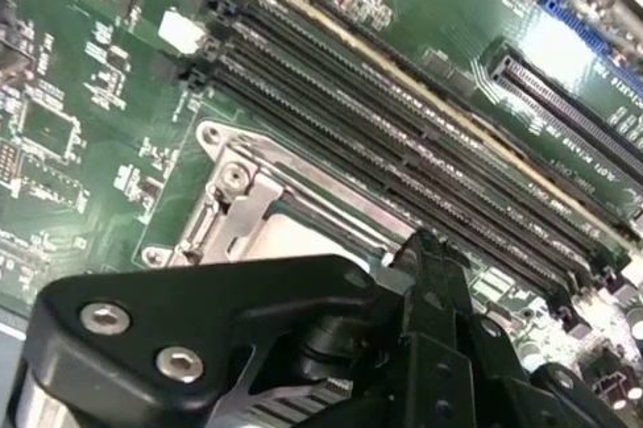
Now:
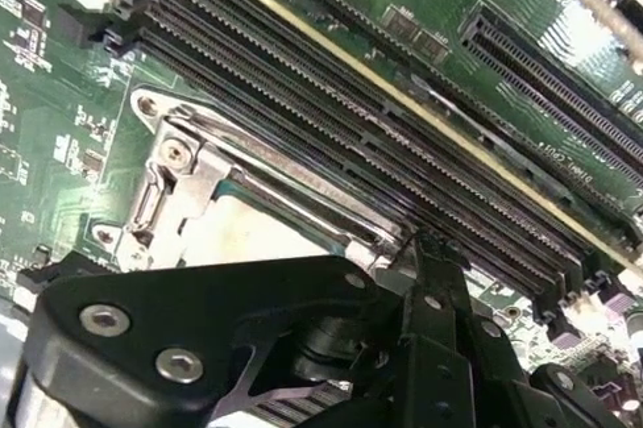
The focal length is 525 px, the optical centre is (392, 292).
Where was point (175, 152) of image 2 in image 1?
[234, 175]
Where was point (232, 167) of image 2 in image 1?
[284, 189]
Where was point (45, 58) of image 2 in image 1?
[121, 97]
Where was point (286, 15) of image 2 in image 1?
[342, 57]
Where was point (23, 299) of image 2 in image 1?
hidden
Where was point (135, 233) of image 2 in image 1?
[186, 254]
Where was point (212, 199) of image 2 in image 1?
[263, 218]
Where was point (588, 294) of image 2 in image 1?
[596, 290]
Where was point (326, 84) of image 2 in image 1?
[372, 114]
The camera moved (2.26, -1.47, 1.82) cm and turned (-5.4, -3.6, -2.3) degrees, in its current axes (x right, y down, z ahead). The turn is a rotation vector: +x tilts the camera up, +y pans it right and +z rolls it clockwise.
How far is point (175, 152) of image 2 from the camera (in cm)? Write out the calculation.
Same point in image 1: (234, 175)
Lens distortion: small
With the camera's turn undone = (234, 175) rotated by (5.4, 3.6, 2.3) degrees = (272, 118)
Disparity in x = 272 - 175 = 97 px
Pixels from centre = 272 - 392 = -120 px
Depth = (focal length × move right - pixels from centre × move ahead) / disparity = (525 × 2.26 - (-120) × 1.82) / 97 = (1186.5 - (-218.4)) / 97 = 1404.9 / 97 = 14.5 cm
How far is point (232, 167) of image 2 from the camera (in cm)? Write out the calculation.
Same point in image 1: (284, 189)
Lens distortion: small
With the camera's turn undone = (284, 189) rotated by (5.4, 3.6, 2.3) degrees = (321, 134)
Disparity in x = 321 - 232 = 89 px
Pixels from centre = 321 - 392 = -71 px
Depth = (focal length × move right - pixels from centre × move ahead) / disparity = (525 × 2.26 - (-71) × 1.82) / 89 = (1186.5 - (-129.22)) / 89 = 1315.72 / 89 = 14.8 cm
